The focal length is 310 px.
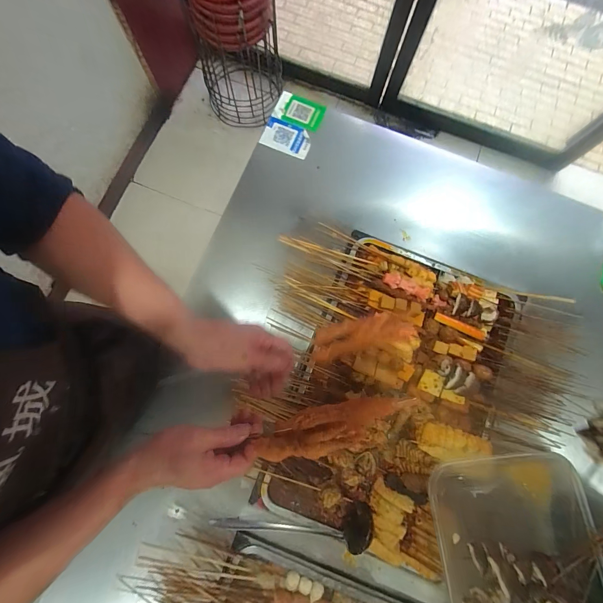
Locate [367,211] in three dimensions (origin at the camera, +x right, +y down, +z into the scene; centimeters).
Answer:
(35.0, -47.8, 164.1)

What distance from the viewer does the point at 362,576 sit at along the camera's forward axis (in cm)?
58.6

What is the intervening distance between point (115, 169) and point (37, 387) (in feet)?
5.552

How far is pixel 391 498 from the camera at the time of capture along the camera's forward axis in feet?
1.953

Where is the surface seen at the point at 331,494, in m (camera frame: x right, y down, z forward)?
(0.056, 0.362, 0.575)

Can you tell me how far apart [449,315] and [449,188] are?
3.555ft

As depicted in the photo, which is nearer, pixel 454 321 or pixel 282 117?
pixel 454 321

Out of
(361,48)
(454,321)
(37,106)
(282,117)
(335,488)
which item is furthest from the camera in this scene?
(361,48)

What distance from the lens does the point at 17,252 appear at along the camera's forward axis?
0.347 metres

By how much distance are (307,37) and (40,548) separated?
2.686 meters

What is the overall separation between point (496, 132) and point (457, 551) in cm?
203.2

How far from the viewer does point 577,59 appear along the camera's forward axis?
1.913m

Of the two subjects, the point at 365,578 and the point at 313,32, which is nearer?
the point at 365,578

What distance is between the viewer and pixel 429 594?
60.4cm

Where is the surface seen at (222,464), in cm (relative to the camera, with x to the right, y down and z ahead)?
(-9.2, 19.1, 36.0)

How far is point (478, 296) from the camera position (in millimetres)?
662

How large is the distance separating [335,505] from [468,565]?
0.746 ft

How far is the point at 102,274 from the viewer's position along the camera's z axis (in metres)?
0.358

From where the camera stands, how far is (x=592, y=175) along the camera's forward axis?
1.796 m

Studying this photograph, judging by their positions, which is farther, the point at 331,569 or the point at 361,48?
the point at 361,48

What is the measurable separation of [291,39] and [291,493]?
2.636 metres

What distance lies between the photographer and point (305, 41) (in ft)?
6.745

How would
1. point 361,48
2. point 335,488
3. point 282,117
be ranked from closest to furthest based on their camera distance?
point 335,488, point 282,117, point 361,48
